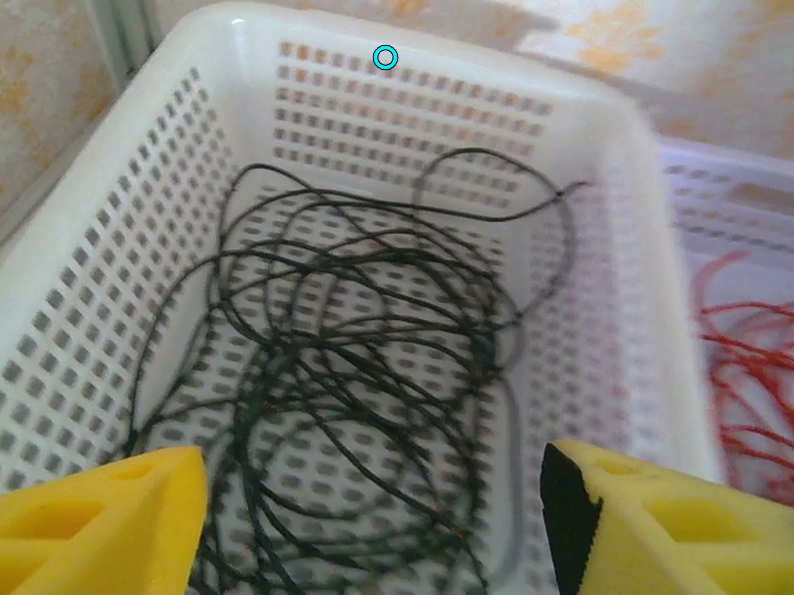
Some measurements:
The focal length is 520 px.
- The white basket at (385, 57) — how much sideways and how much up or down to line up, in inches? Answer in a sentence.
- Lining the jaws up with the white basket at (385, 57) requires a translation of 0.3 in right and 2.2 in up.
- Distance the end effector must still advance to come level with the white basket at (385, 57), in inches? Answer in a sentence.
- In the gripper's forward direction, the gap from the tips to the white basket at (385, 57) measures 10.1 in.
